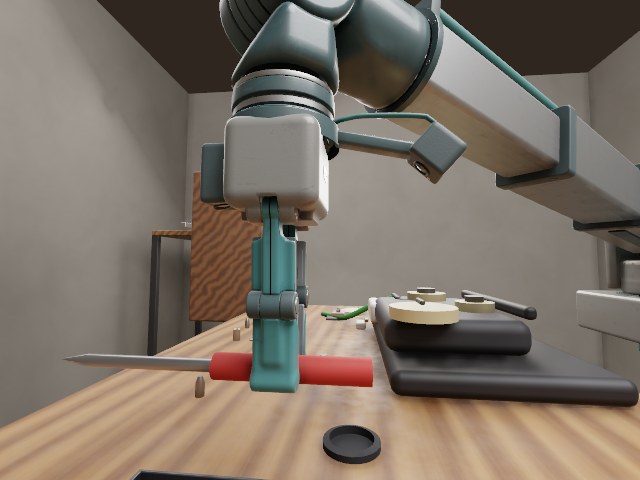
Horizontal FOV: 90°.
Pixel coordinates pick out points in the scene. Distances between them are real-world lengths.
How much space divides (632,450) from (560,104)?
2.672 meters

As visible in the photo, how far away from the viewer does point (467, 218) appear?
226.8cm

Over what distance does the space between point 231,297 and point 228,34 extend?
1225 mm

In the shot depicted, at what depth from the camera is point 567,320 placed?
84.82 inches

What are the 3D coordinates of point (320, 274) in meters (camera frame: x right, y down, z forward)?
(0.004, 0.256, 2.353)

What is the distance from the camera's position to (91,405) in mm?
390

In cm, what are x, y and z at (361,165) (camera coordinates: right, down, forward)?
(31.0, -55.7, 237.5)

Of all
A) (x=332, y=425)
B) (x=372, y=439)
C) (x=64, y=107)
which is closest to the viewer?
(x=372, y=439)

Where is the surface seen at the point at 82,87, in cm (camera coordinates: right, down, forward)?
(-116.5, -74.8, 155.8)

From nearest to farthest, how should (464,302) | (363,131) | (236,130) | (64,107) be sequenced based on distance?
1. (236,130)
2. (464,302)
3. (64,107)
4. (363,131)

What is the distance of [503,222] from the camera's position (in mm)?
2240

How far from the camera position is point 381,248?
2318 mm

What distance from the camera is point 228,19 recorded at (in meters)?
0.206

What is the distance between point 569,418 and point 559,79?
2.731 m

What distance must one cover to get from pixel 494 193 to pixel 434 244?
1.822ft

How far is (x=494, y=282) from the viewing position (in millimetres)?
2220

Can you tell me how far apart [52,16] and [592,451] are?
216.8 centimetres

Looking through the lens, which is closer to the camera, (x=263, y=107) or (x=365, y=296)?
(x=263, y=107)

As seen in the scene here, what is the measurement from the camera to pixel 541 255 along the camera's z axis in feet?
7.216

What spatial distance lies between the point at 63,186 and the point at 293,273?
1751 mm

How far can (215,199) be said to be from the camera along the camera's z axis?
0.607 feet

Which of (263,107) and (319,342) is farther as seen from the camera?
(319,342)
